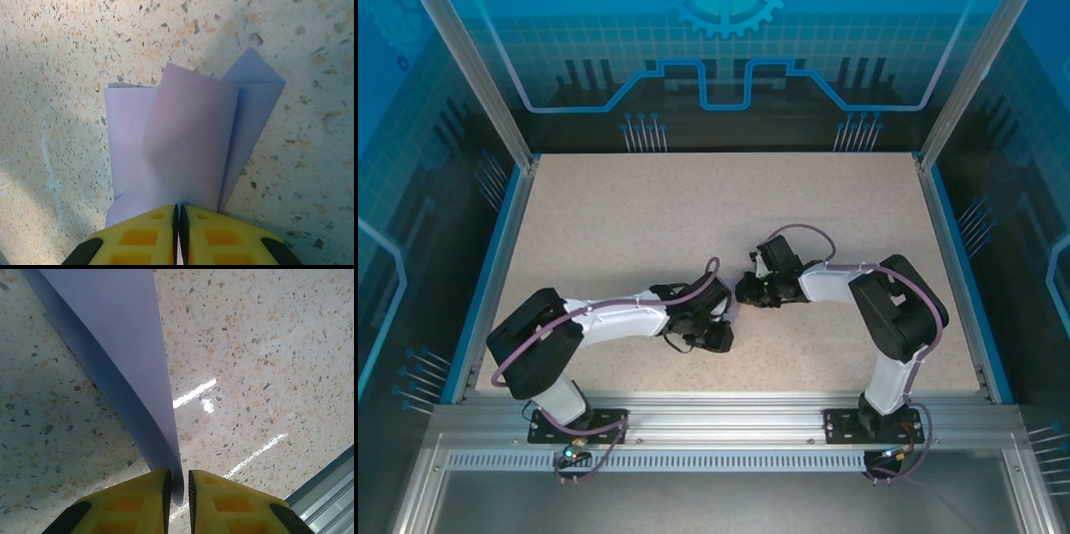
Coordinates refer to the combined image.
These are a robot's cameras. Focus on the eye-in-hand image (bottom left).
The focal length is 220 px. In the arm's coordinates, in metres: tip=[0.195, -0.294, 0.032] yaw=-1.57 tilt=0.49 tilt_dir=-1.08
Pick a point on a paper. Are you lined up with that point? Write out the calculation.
Paper: at (122, 341)
Where the gripper would land: (176, 476)
Offset right in the picture: about -0.018 m
Offset up in the picture: about 0.058 m
Picture right, in the arm's axes = (cos(yaw), sin(yaw)) = (cos(-1.57), sin(-1.57)) = (0.001, -1.000)
Picture up, in the arm's axes = (-sin(yaw), cos(yaw)) = (1.000, 0.001)
Move = offset right * picture right + offset up * picture up = -0.018 * (0.001, -1.000) + 0.058 * (1.000, 0.001) = (0.058, 0.018) m
Target = tip + move = (0.195, -0.294) + (0.058, 0.018) = (0.253, -0.276) m
Length of the move = sqrt(0.058^2 + 0.018^2) = 0.061 m
Lined up (within 0.02 m)? 0.061 >= 0.02, so no
